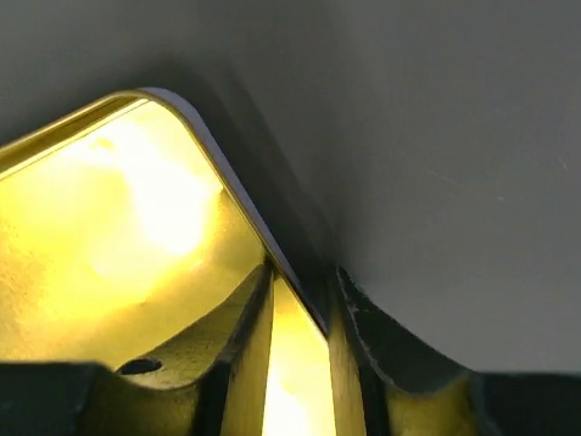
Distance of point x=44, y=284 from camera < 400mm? yep
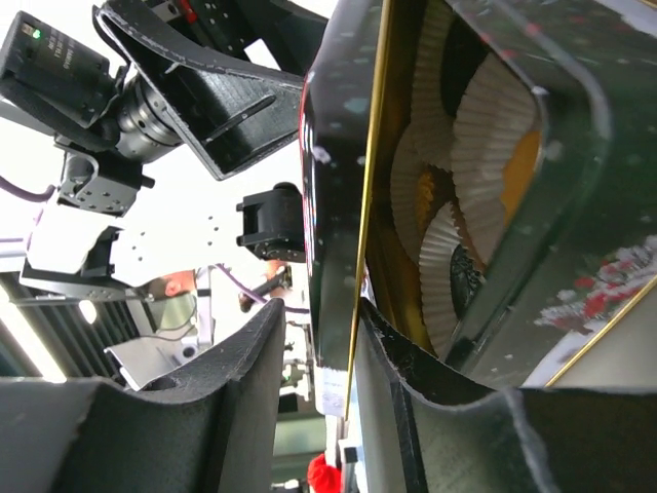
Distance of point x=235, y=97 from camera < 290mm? yep
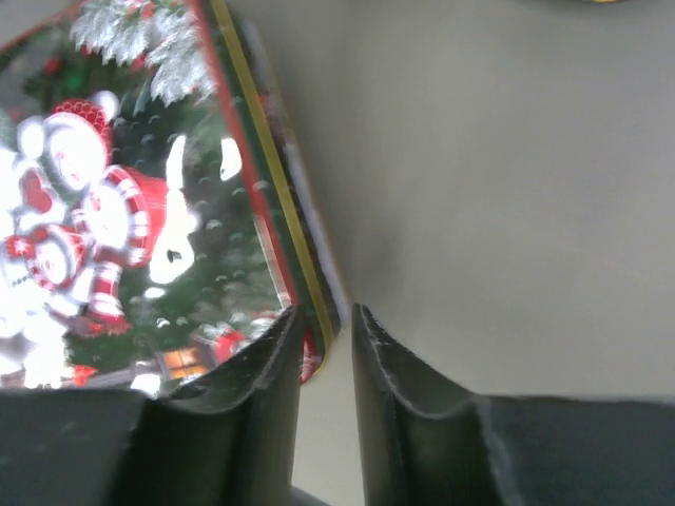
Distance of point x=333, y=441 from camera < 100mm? nope
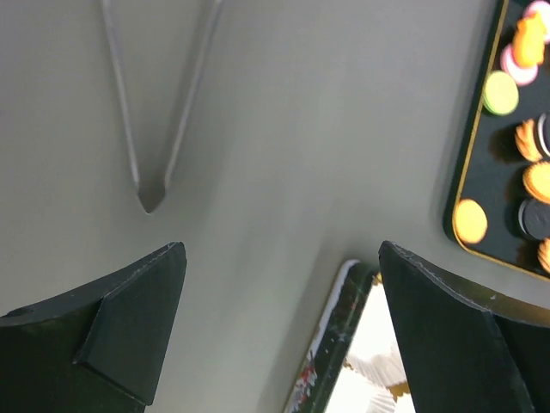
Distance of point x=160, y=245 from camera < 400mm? yep
